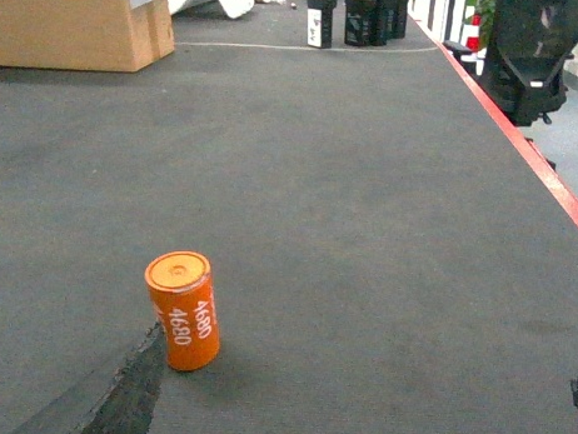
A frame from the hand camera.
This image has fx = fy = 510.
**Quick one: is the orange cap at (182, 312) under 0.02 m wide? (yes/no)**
No.

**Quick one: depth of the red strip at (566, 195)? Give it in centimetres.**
65.7 cm.

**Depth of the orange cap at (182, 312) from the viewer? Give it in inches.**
The orange cap at (182, 312) sits about 13.8 in away.

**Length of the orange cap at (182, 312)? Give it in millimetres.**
Maybe 90 mm.

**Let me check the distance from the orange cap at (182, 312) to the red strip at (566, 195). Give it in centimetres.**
Roughly 53.2 cm in a straight line.

